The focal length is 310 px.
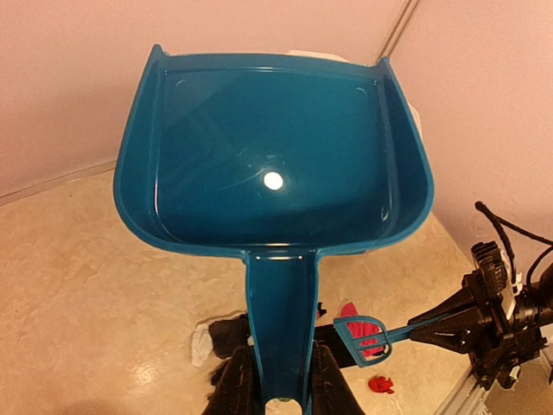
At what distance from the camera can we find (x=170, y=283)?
0.445m

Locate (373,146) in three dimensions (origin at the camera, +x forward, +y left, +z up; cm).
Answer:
(13.0, -4.3, 2.7)

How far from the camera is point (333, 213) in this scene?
0.396ft

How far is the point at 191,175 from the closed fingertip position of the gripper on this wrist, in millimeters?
78

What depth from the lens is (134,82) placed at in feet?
1.484

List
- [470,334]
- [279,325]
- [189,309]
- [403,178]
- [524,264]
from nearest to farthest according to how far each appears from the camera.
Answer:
[279,325], [403,178], [470,334], [189,309], [524,264]

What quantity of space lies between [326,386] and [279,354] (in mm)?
17

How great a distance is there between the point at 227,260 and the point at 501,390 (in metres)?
0.668

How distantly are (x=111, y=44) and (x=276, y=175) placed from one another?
0.424 m

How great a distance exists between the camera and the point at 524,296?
9.86 inches

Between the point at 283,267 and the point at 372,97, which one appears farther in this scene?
the point at 372,97

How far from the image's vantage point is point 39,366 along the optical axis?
0.973 ft

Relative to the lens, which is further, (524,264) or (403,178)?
(524,264)

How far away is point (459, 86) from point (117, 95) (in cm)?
77.0

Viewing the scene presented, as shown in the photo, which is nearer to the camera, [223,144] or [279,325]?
[279,325]

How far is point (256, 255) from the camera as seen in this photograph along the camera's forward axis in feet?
0.276

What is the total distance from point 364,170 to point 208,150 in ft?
0.218

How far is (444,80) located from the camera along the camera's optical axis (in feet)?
2.189

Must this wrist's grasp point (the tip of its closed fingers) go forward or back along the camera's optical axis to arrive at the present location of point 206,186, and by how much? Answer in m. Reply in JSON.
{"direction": "forward", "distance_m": 0.025}

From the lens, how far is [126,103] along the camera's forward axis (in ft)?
1.555

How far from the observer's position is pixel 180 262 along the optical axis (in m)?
0.471

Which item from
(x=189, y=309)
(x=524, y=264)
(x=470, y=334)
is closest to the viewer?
(x=470, y=334)

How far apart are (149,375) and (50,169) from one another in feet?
1.352

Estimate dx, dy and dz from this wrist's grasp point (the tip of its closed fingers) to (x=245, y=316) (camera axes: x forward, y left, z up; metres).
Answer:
(0.347, 0.049, -0.114)

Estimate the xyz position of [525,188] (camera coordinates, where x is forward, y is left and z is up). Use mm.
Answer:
(570, -604, 46)

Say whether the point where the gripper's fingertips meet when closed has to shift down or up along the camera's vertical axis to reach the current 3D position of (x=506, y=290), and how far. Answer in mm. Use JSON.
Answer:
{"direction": "down", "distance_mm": 30}

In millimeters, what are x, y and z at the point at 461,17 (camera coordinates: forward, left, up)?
(557, -457, 471)
